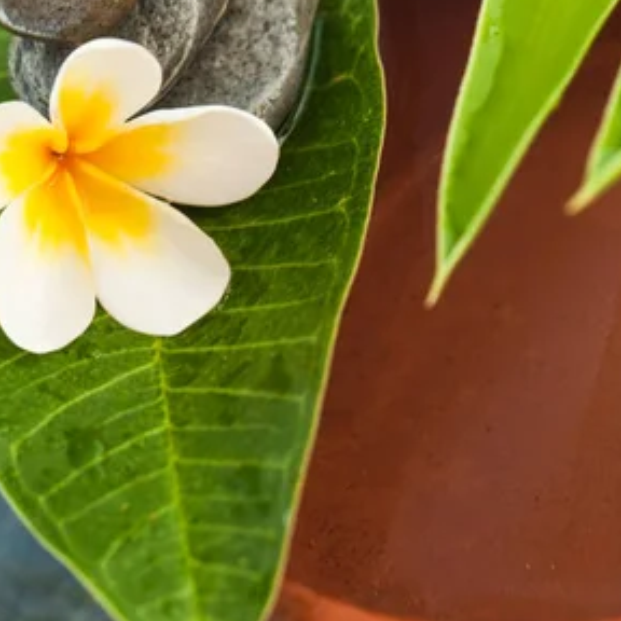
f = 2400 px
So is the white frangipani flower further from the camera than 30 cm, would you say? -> Yes.
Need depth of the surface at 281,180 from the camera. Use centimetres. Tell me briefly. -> Roughly 53.6 cm.
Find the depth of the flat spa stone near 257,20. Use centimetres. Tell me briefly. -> Depth: 54.3 cm.
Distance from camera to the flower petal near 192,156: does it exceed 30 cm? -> Yes.
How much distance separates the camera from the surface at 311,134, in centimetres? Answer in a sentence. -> It's roughly 54.1 cm from the lens.
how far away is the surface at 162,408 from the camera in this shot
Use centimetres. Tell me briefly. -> Approximately 49.3 cm.
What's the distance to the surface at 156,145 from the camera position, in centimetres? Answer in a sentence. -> The surface at 156,145 sits about 51.8 cm away.
